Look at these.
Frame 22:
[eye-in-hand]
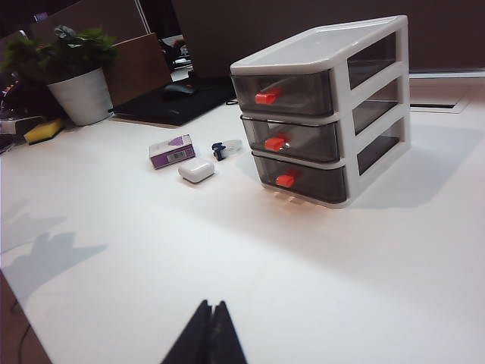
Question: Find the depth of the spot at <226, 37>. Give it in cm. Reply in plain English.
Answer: It's 93.8 cm away.

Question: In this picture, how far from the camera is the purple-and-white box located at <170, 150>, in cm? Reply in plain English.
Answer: About 58.3 cm from the camera.

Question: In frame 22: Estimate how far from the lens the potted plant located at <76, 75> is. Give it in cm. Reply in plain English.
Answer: The camera is 96.7 cm from the potted plant located at <76, 75>.

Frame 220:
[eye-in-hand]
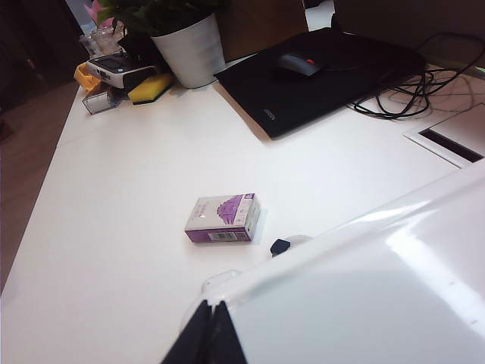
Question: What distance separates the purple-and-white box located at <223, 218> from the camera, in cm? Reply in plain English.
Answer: Estimated at 38.2 cm.

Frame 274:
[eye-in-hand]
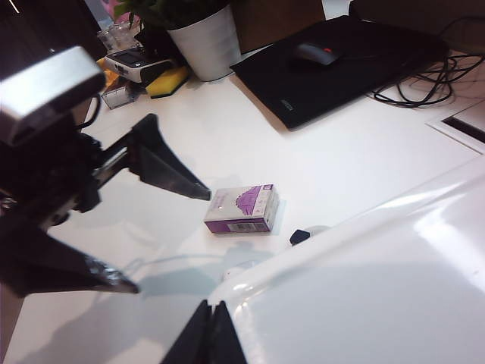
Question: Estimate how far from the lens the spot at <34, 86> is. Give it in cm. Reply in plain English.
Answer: It's 18.6 cm away.

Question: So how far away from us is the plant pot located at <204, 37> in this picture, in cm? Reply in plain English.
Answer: 78.0 cm.

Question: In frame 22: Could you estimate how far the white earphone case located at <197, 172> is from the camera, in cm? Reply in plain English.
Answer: I'd say 50.1 cm.

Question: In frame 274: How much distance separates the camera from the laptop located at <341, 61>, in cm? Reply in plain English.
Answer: It's about 61.9 cm away.

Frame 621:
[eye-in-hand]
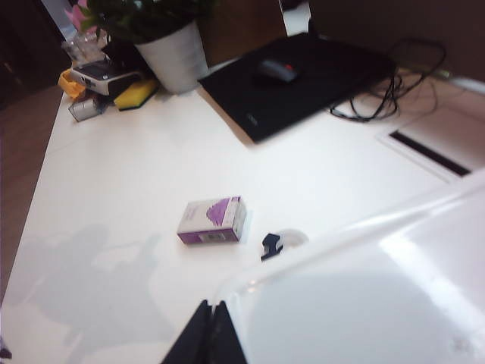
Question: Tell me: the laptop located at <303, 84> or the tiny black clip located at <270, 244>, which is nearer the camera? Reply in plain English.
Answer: Looks like the tiny black clip.

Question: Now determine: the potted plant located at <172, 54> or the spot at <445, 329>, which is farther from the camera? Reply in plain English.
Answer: The potted plant located at <172, 54> sits farther back.

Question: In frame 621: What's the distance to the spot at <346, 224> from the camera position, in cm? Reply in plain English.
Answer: The camera is 38.3 cm from the spot at <346, 224>.

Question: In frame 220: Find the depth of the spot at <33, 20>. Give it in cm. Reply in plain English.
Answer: Approximately 388.2 cm.

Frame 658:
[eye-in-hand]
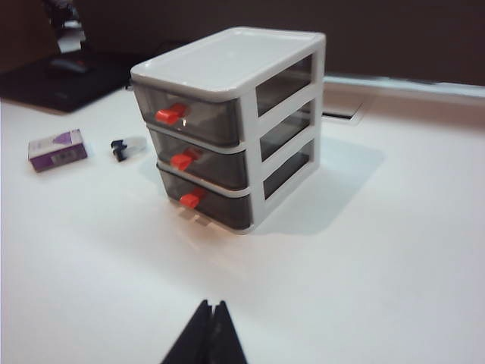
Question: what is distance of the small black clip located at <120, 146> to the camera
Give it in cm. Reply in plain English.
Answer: Approximately 50.9 cm.

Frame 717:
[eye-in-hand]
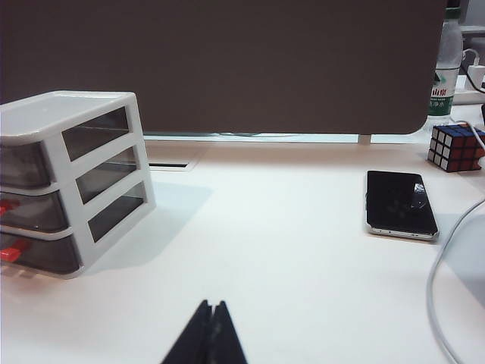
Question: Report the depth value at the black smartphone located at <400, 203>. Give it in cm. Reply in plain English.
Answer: The black smartphone located at <400, 203> sits about 44.4 cm away.

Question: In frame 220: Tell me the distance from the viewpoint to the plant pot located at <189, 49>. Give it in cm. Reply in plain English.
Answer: 78.8 cm from the camera.

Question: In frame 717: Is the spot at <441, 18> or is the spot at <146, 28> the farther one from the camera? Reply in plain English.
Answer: The spot at <146, 28>.

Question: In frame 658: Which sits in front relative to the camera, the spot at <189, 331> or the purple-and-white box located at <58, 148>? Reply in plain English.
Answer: Should be the spot at <189, 331>.

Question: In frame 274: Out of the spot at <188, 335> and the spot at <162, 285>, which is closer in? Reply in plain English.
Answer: Looks like the spot at <188, 335>.

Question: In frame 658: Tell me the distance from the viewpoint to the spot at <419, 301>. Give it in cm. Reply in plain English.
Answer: 27.7 cm.

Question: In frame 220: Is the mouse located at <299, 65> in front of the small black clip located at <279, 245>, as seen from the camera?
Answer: nope

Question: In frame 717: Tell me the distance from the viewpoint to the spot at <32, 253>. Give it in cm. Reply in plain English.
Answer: Close to 35.3 cm.

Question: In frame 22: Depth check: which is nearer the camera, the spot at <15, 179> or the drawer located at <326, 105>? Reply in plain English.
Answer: The drawer located at <326, 105> is nearer the lens.

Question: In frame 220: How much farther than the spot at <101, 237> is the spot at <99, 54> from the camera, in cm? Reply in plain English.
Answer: Around 66.8 cm, I think.

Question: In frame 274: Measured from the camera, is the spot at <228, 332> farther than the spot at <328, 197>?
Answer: nope

